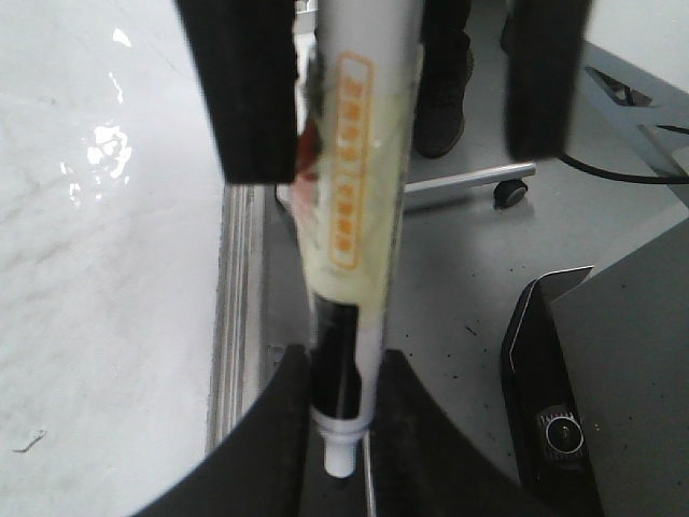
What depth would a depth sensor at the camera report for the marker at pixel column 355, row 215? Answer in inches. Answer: about 3.3 inches
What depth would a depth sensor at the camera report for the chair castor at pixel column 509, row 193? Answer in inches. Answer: about 42.1 inches
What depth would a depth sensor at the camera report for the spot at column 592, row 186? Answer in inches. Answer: about 43.4 inches
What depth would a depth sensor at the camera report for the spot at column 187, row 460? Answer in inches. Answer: about 7.2 inches
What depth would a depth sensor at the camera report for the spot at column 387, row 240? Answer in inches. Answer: about 3.5 inches
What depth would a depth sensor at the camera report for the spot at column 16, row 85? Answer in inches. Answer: about 7.9 inches
